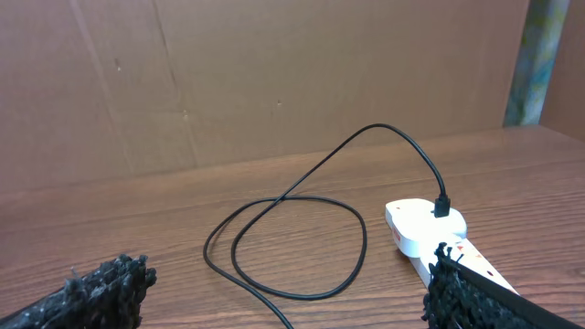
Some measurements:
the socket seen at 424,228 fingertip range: 24.4 centimeters
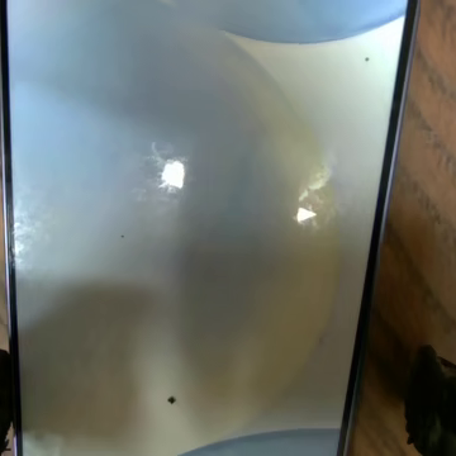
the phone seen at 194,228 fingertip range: 3.5 centimeters
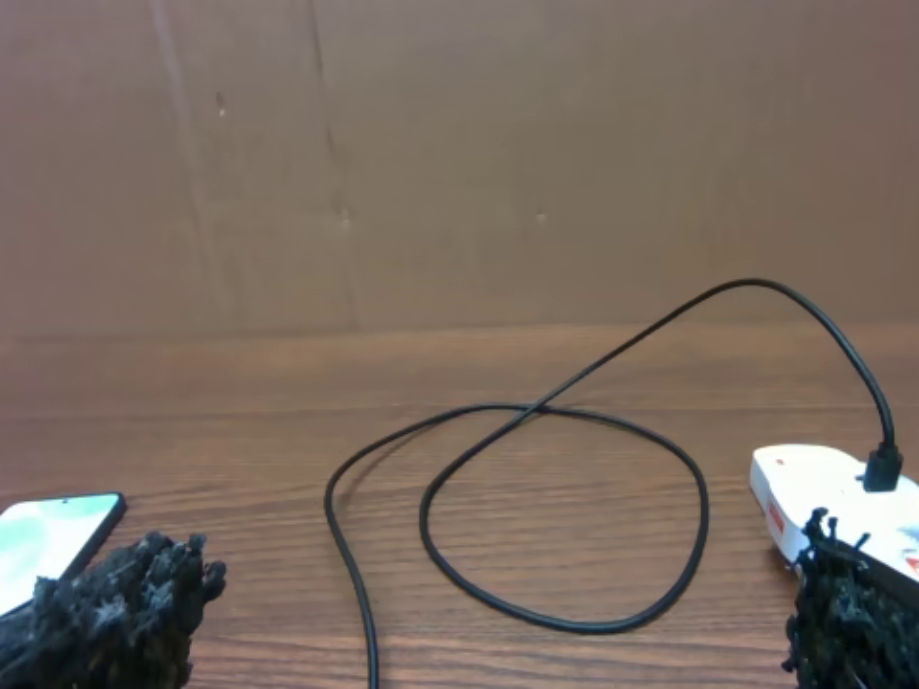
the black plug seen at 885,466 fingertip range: 26.7 centimeters
